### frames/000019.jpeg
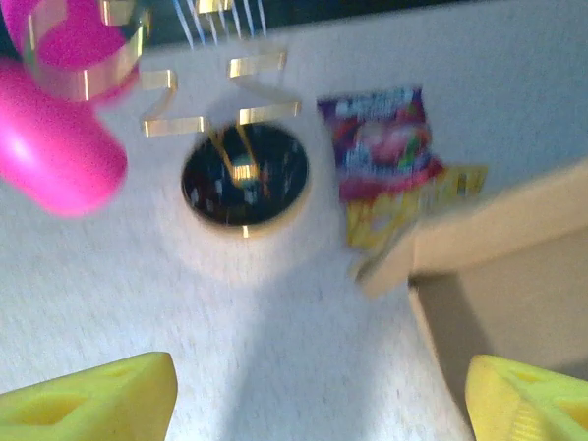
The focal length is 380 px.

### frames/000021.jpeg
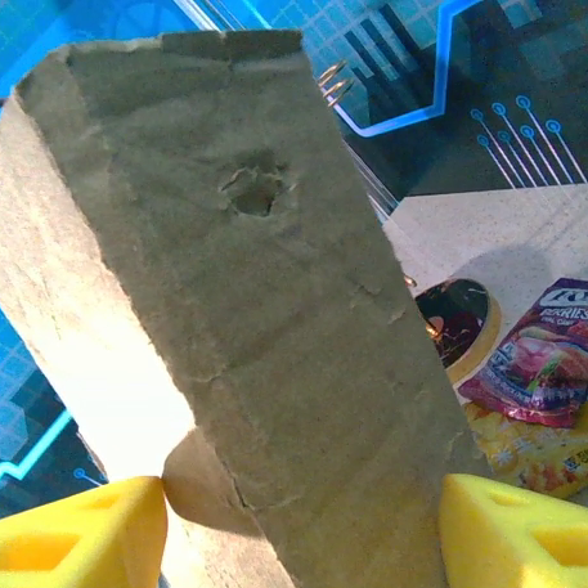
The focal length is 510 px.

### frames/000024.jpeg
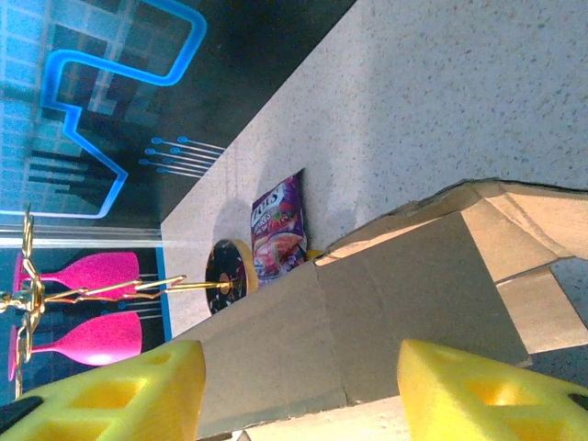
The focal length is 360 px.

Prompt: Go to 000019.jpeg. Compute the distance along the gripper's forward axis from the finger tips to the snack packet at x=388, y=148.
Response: About 14.5 inches along the axis.

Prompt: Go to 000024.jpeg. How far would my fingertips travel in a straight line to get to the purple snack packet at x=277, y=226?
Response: I estimate 15.0 inches.

